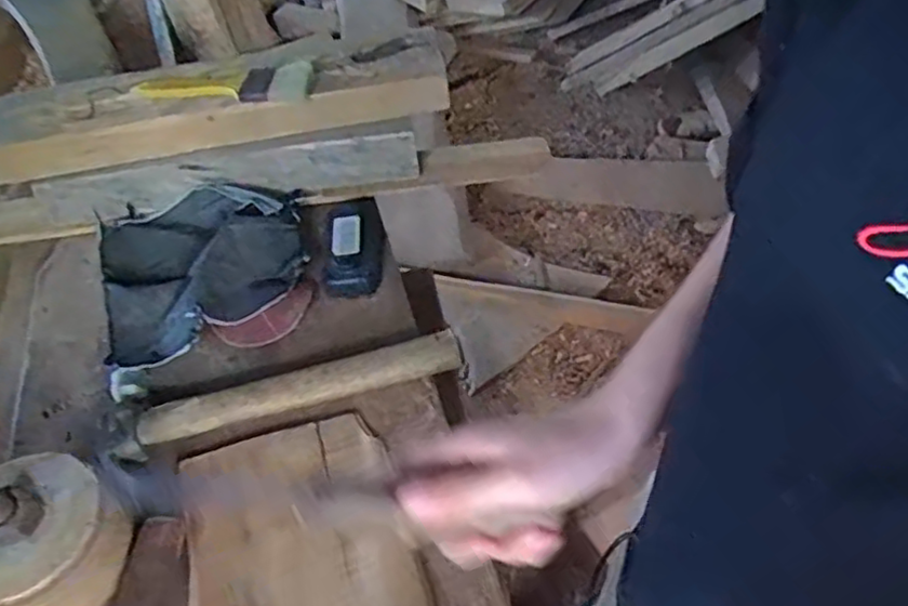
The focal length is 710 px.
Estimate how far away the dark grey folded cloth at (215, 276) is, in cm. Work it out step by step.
Edges: (104, 303), (301, 225)
Real size ≈ 19.9 cm
Apparent size = √((301 - 104)² + (303 - 225)²) = 212 px
Distance = focal length × real size / apparent size = 710 × 19.9 / 212 = 66.6 cm
